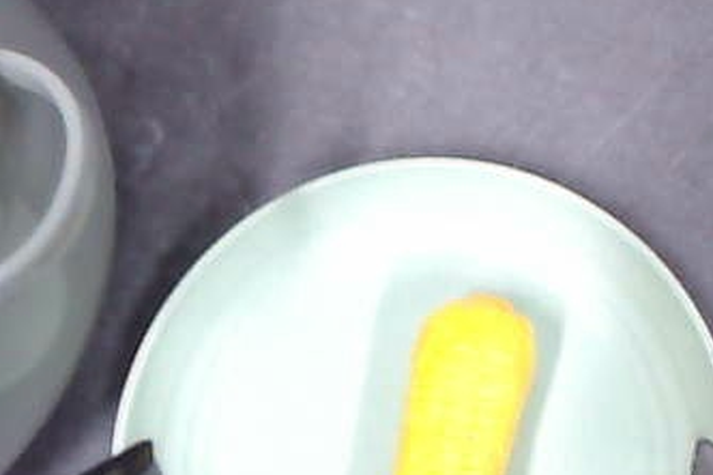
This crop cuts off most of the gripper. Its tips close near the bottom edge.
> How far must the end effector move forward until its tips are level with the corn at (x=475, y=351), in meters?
0.16 meters forward.
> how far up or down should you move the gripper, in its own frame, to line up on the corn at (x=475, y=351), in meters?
0.06 meters down.
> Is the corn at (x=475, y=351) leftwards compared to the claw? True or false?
False.
